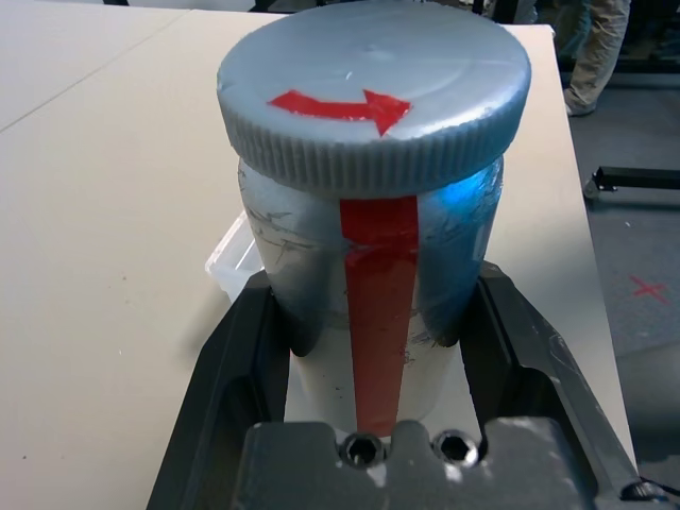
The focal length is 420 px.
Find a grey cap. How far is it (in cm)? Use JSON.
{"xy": [359, 100], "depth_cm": 6.2}
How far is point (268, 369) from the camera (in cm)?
8.9
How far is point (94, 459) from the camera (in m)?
0.206
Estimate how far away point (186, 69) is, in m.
0.533
